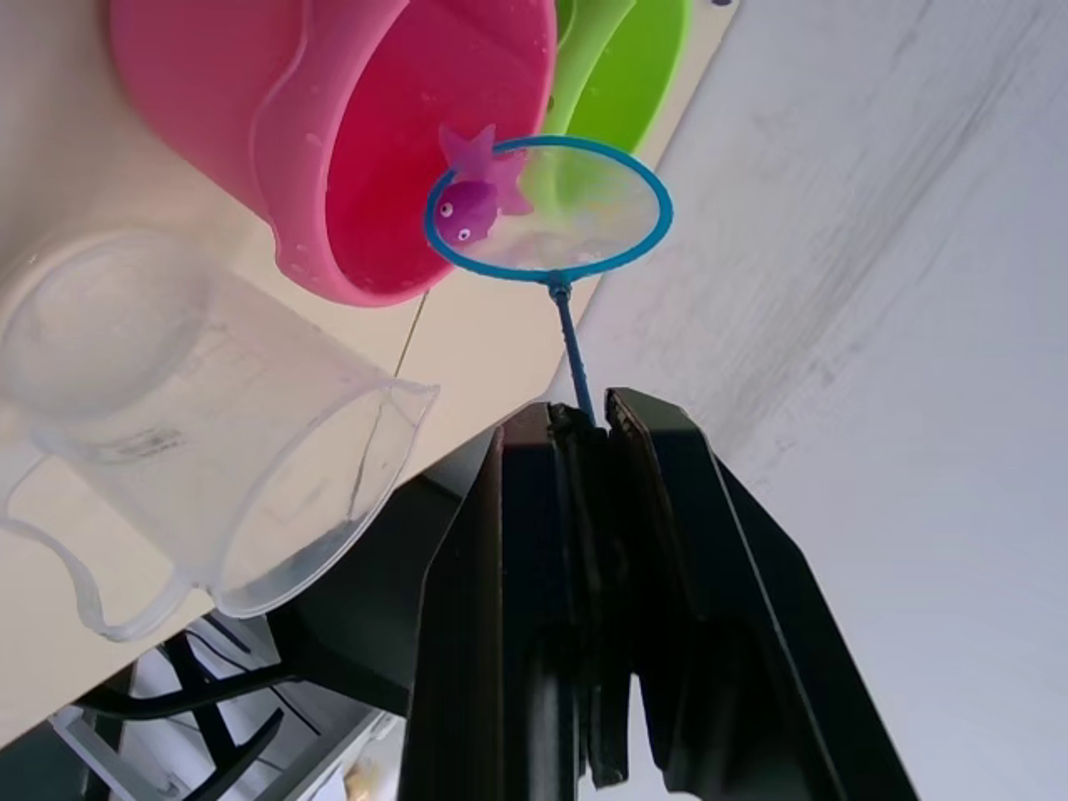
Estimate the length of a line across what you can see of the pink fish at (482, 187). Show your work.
Real size ≈ 3.0 cm
Opposite edges: (480, 134), (484, 238)
Apparent size = sqrt((484 - 480)^2 + (238 - 134)^2) = 104 px
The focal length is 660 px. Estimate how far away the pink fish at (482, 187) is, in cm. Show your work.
Distance from the camera = focal length * real size / apparent size = 660 * 3.0 / 104 = 19.0 cm
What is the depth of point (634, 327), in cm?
80.0
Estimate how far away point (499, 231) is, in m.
0.18
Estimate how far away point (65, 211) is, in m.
0.20
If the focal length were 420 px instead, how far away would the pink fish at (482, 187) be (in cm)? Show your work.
Distance from the camera = focal length * real size / apparent size = 420 * 3.0 / 104 = 12.1 cm
